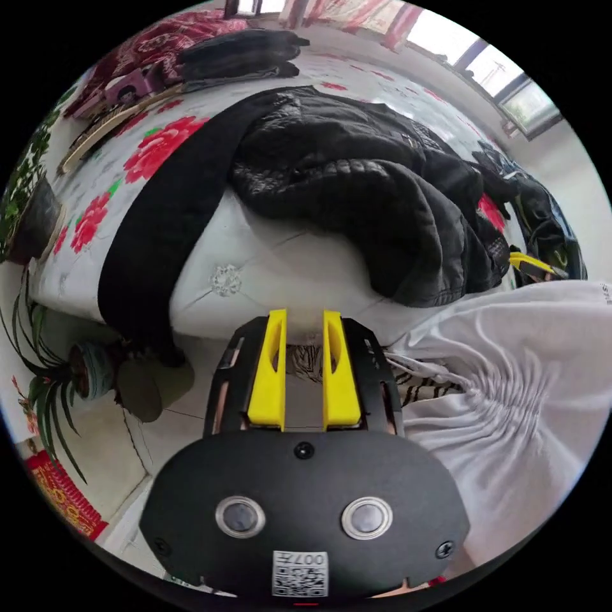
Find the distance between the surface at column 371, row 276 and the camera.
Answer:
Measured from the camera, the surface at column 371, row 276 is 0.201 m away.
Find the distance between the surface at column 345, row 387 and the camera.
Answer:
Along the camera's viewing axis, the surface at column 345, row 387 is 0.072 m out.
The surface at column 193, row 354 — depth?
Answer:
The surface at column 193, row 354 sits 0.985 m from the camera.
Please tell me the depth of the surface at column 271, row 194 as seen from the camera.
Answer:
The distance from the camera to the surface at column 271, row 194 is 0.174 m.
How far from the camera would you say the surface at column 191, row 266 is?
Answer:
Relative to the camera, the surface at column 191, row 266 sits at a depth of 0.180 m.
